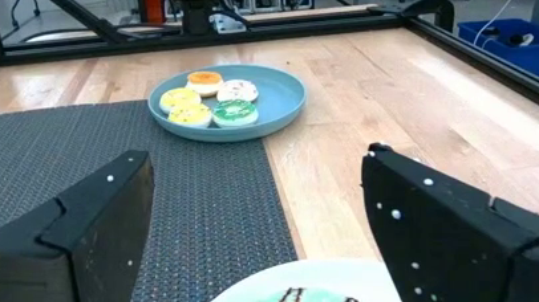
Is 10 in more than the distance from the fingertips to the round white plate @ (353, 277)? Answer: Yes.
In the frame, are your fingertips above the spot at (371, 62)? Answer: No.
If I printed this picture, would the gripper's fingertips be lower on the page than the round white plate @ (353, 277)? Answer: No.
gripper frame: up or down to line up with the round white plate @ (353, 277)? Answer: Down.
